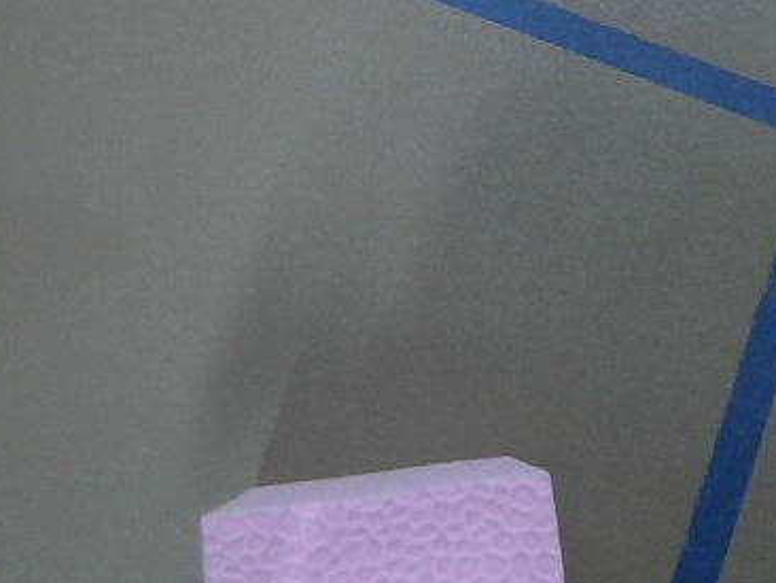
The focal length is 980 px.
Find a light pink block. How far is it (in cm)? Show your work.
Position in the image: (406, 573)
Edges: (206, 568), (560, 568)
Apparent size = 560 − 206 = 354 px
Actual size ≈ 6.1 cm
Depth = focal length × actual size / apparent size = 980 × 6.1 / 354 = 16.9 cm
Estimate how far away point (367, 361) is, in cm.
23.7
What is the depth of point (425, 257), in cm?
24.2
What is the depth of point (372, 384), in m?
0.235
